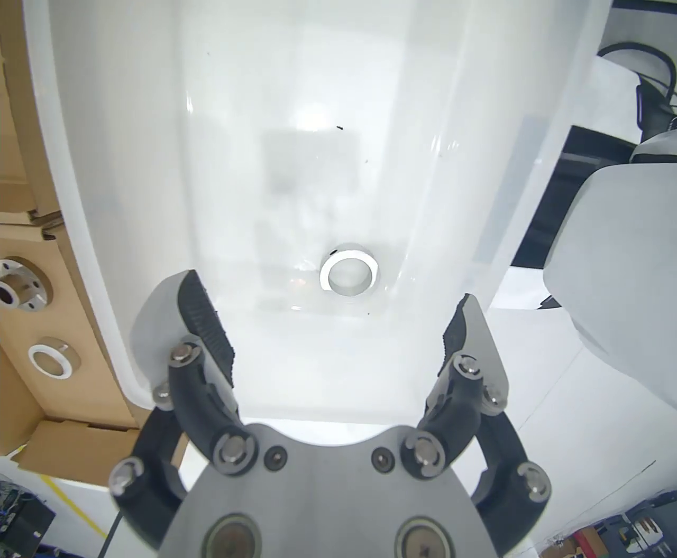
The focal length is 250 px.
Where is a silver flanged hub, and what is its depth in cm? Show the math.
Position in the image: (349, 272)
Endpoints: (320, 270), (378, 270)
Apparent span = 378 − 320 = 58 px
Real span ≈ 4.6 cm
Depth = focal length × real span ÷ apparent span = 250 × 4.6 ÷ 58 = 19.8 cm
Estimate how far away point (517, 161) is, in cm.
18.1
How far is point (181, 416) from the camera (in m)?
0.068
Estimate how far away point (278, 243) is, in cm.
20.4
